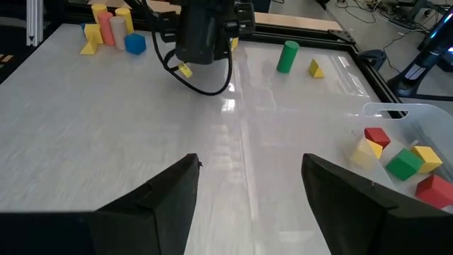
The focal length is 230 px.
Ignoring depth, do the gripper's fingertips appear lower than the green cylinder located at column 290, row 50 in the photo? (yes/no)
Yes
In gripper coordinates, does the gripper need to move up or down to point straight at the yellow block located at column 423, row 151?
Down
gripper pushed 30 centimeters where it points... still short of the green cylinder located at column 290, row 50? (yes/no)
Yes
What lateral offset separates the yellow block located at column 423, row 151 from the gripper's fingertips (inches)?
11.6 inches right
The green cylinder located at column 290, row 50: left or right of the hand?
Right
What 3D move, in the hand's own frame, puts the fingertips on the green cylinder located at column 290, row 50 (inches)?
4.8 inches right; 1.5 inches up; 16.1 inches forward
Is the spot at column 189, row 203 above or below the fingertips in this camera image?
Below
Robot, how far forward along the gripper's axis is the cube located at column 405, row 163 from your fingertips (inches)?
8.0 inches
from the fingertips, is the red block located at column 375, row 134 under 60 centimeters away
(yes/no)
Yes
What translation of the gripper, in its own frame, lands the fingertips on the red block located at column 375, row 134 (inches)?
8.9 inches right; 3.2 inches down; 9.5 inches forward
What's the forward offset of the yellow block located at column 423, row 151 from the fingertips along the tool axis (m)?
0.221 meters
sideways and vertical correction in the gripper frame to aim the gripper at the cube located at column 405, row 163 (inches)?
10.1 inches right; 4.5 inches down
